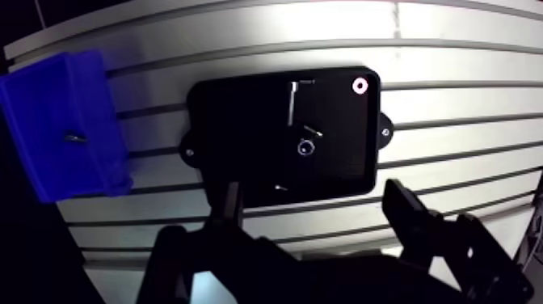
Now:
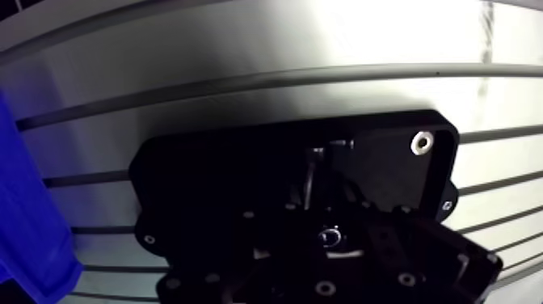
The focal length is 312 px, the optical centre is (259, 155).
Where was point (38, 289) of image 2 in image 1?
[107, 181]
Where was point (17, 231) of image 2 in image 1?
[101, 138]
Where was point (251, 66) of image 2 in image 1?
[259, 41]
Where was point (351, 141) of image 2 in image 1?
[313, 80]
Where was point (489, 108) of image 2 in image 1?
[405, 66]
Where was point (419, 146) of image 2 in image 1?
[358, 88]
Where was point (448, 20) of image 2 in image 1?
[367, 14]
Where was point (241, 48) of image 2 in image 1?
[254, 31]
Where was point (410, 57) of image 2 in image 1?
[346, 35]
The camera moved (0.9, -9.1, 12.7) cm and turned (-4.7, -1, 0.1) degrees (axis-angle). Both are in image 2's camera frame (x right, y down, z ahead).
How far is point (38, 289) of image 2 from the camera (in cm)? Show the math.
Match in image 1: (107, 181)
Lens distortion: too large to triangulate
Depth ≈ 16.3 cm
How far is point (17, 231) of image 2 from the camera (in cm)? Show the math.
Match in image 1: (101, 138)
Lens distortion: too large to triangulate
Depth ≈ 15.7 cm
